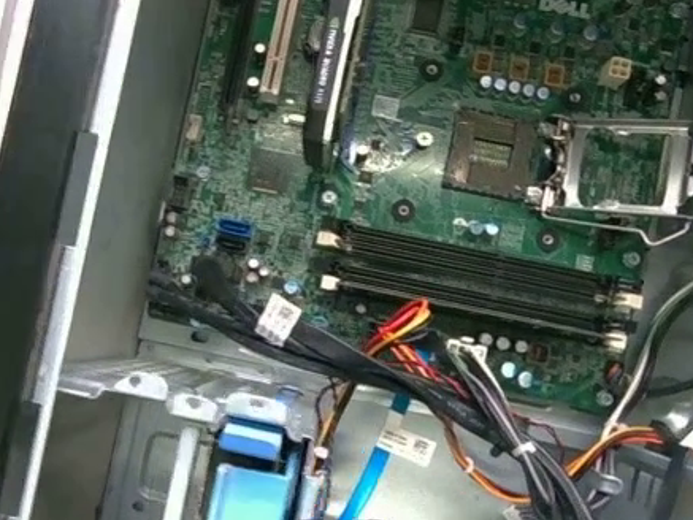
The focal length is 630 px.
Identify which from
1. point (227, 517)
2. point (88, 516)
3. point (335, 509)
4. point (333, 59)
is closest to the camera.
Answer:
point (227, 517)

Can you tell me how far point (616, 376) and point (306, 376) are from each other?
0.155 m

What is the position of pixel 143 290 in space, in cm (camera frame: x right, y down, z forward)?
(-10.4, 1.6, 31.6)

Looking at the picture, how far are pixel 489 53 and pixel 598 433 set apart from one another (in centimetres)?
20.1

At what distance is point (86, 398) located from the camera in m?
0.265

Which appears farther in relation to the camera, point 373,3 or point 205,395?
point 373,3

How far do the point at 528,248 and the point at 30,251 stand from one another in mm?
243

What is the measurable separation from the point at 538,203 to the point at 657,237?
57 millimetres

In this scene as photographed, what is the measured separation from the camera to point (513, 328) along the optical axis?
320 mm

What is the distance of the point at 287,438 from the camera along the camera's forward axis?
0.184m

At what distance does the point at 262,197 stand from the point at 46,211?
0.547 feet

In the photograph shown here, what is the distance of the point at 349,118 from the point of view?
331mm

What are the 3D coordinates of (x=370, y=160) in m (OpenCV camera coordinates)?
(0.012, -0.051, 0.331)

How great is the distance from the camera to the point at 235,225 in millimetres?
319

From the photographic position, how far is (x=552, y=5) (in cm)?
34.4

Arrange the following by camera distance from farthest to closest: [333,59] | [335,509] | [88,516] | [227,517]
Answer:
[335,509]
[88,516]
[333,59]
[227,517]

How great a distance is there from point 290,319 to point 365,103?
141 mm

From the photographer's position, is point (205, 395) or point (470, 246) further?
point (470, 246)

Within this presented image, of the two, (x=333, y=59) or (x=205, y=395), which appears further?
(x=333, y=59)

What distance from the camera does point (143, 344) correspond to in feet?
1.068

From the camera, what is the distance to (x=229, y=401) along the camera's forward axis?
177 millimetres

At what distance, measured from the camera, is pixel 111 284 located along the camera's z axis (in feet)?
0.834

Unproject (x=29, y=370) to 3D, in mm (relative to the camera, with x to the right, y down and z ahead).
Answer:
(-86, 30, 163)
